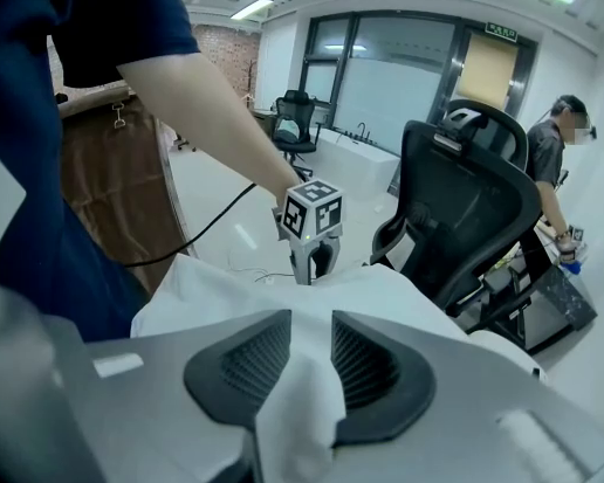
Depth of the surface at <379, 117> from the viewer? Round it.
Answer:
about 206 centimetres
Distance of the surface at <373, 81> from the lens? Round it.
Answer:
about 184 centimetres
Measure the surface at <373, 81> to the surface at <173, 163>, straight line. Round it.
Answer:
about 326 centimetres
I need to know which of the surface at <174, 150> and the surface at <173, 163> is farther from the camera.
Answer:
the surface at <174, 150>
